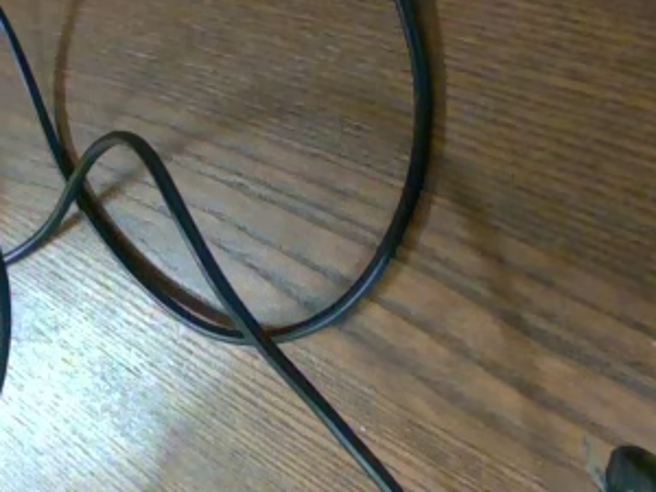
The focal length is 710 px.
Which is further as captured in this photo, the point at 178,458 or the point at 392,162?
the point at 178,458

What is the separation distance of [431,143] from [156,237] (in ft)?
0.268

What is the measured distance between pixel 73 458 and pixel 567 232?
6.20 inches

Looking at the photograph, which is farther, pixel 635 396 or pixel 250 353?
pixel 250 353

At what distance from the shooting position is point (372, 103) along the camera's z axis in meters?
0.162

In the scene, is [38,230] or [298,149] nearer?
[298,149]

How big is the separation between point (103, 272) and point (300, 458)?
7.8 cm

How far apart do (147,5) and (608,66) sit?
0.394 ft

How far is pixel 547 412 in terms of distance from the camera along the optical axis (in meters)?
0.149

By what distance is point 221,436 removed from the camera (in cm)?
18.7

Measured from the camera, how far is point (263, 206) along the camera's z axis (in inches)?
6.97

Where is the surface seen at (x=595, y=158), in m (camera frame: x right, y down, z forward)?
(0.052, -0.017, 0.142)

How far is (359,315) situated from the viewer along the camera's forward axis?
0.167 metres

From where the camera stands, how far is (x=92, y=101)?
0.662 feet

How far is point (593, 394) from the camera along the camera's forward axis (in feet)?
0.475

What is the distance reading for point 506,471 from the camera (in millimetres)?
154

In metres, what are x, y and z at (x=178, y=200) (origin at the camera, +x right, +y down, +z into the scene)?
(-0.041, -0.012, 0.188)

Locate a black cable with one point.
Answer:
(294, 381)
